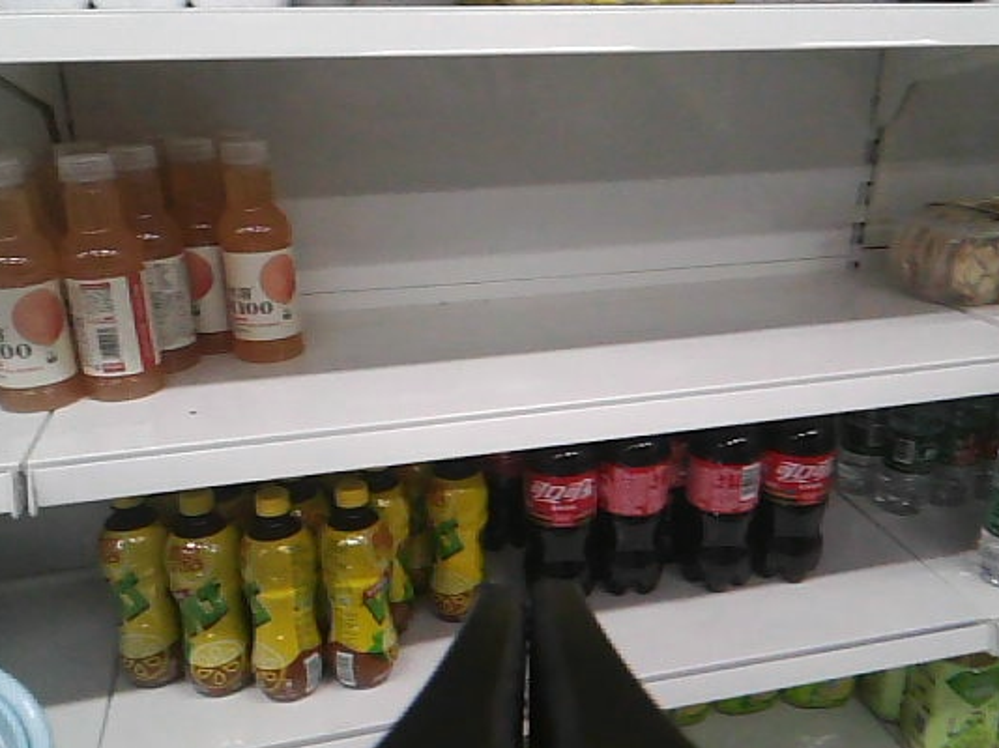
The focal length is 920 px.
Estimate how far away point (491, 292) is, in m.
1.051
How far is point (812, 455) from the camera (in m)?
0.971
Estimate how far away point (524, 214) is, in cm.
103.3
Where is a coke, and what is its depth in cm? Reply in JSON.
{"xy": [797, 457], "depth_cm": 97.0}
